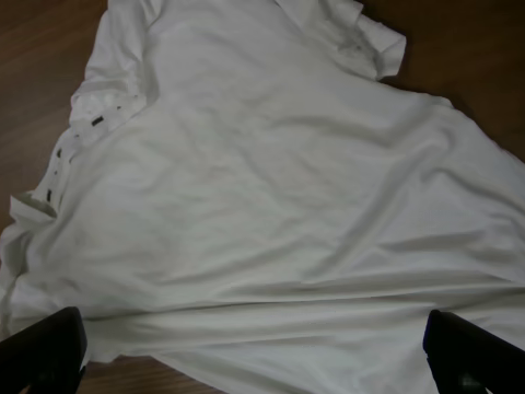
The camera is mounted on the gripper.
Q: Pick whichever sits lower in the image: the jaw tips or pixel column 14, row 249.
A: the jaw tips
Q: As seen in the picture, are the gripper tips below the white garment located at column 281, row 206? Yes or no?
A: yes
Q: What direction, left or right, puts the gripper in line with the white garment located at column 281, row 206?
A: right
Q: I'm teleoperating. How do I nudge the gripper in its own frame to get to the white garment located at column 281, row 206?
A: right 1.8 centimetres, down 8.7 centimetres, forward 24.9 centimetres
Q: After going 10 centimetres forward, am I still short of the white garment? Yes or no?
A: yes
